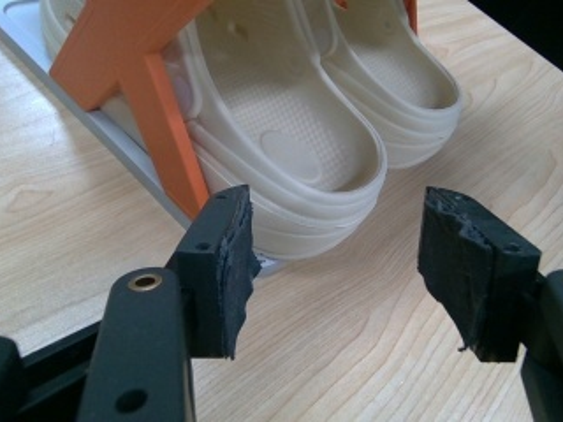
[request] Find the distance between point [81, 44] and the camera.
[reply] 18.3 cm
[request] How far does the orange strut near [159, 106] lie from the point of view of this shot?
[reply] 16.4 cm
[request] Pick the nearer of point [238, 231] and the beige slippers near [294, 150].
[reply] point [238, 231]
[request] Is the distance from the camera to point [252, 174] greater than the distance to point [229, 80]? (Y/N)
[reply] N
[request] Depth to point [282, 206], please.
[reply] 17.0 cm
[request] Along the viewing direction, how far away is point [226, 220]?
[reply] 9.0 cm
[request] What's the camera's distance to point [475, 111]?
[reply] 36.6 cm
